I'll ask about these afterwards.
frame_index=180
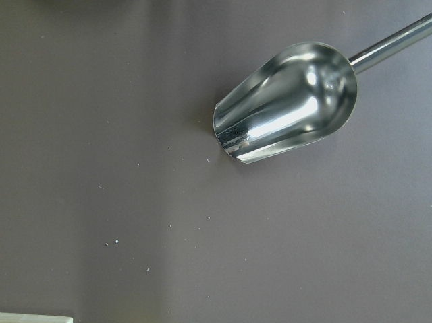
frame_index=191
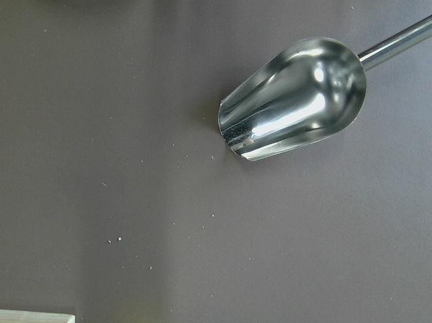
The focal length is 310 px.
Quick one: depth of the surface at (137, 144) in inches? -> 13.2 inches
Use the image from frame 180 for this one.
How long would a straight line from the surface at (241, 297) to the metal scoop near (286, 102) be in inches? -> 8.6 inches
